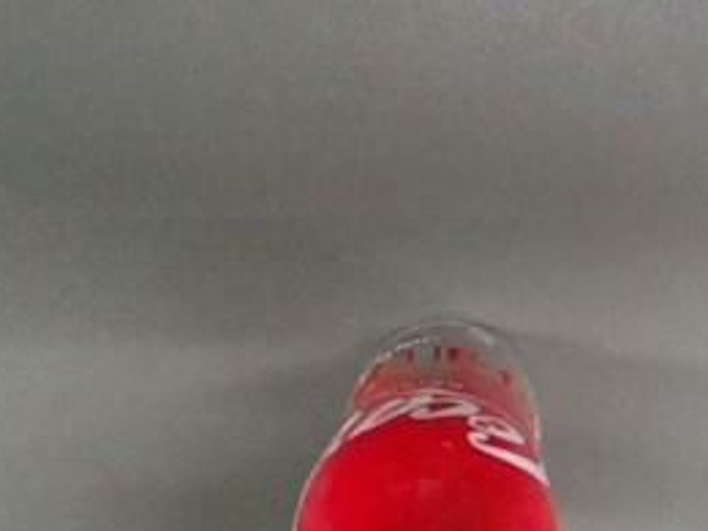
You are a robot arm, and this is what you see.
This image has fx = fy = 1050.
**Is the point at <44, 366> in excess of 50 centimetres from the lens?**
no

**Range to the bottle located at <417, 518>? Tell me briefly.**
That's 17.2 centimetres.

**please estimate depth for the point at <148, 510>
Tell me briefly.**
It's 31.3 centimetres away.

